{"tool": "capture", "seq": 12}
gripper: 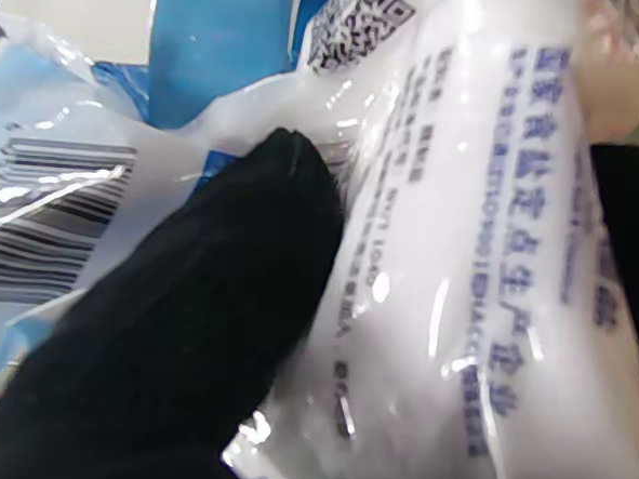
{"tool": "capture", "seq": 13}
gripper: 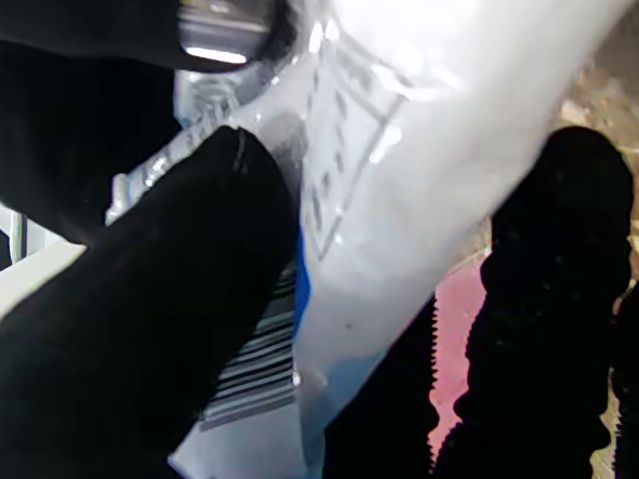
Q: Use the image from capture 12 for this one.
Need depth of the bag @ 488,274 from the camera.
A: 6.3 centimetres or so.
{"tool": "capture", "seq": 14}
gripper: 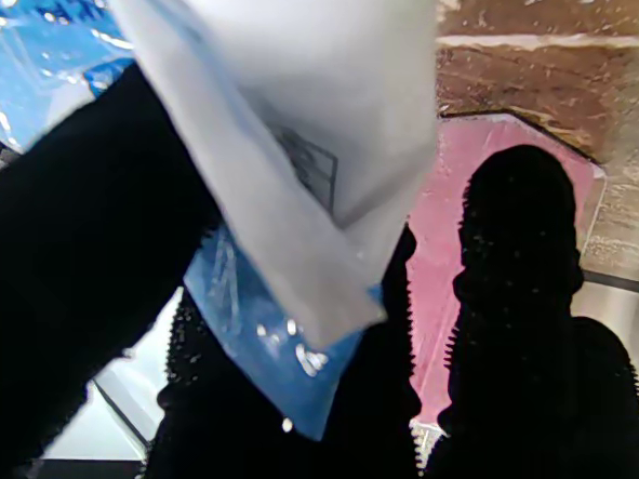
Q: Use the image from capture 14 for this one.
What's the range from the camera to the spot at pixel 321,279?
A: 7.8 centimetres.
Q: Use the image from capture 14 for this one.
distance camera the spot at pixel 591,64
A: 14.4 centimetres or so.
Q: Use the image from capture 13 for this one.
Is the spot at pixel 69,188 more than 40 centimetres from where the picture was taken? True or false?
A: False.
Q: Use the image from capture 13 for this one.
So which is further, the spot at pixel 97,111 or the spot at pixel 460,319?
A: The spot at pixel 460,319 is more distant.
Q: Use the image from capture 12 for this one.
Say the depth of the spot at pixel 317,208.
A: 8.2 centimetres or so.
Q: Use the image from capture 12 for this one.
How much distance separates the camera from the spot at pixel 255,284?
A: The camera is 7.3 centimetres from the spot at pixel 255,284.
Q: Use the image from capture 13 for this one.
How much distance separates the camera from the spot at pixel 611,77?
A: Depth: 11.4 centimetres.
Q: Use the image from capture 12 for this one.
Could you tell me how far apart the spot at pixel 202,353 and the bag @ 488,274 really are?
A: Estimated: 3.3 centimetres.
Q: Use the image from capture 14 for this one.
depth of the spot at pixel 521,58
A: Looks like 15.4 centimetres.
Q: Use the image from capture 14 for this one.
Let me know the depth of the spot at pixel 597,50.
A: Depth: 13.7 centimetres.
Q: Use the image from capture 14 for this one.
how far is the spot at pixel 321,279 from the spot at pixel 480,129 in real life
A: Somewhere around 13.9 centimetres.
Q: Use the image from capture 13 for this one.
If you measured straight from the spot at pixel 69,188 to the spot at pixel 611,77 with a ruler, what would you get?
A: They're about 12.7 centimetres apart.
